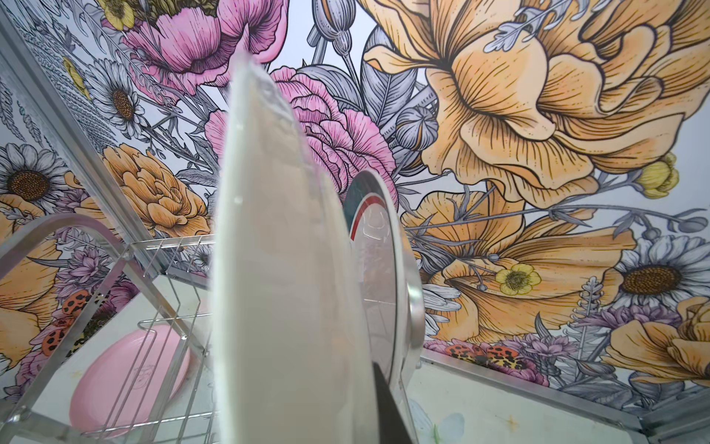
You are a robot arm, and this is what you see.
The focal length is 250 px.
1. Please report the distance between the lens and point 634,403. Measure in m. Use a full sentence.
The distance from the camera to point 634,403 is 0.468 m.
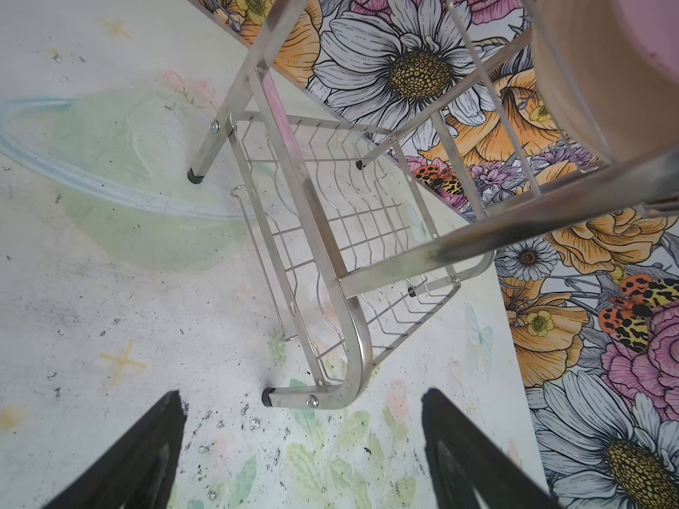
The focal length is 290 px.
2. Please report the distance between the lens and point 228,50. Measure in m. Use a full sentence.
The distance from the camera to point 228,50 is 0.384 m.
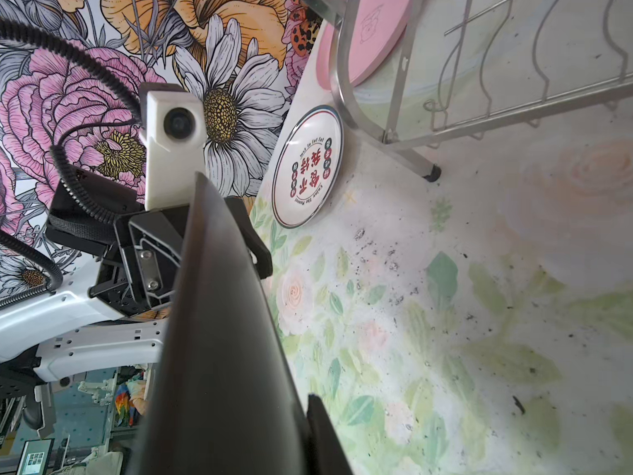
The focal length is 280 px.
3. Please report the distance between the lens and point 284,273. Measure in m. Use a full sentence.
The distance from the camera to point 284,273 is 0.506 m.
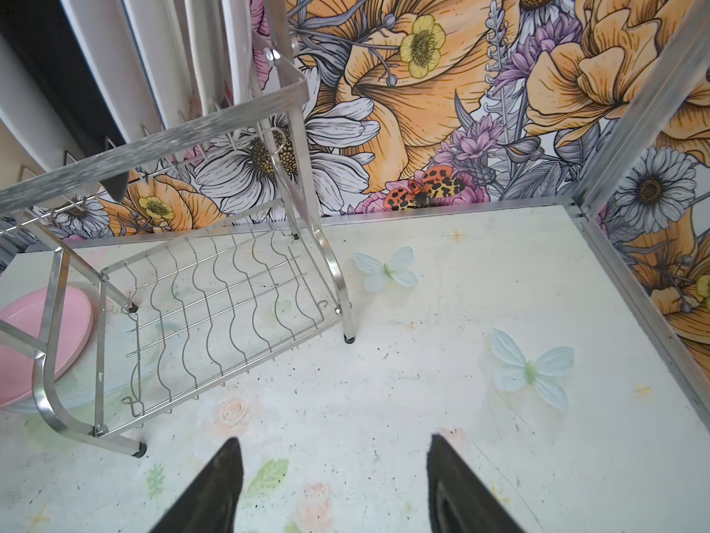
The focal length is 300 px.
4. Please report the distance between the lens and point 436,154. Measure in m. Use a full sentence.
The distance from the camera to point 436,154 is 0.540 m.
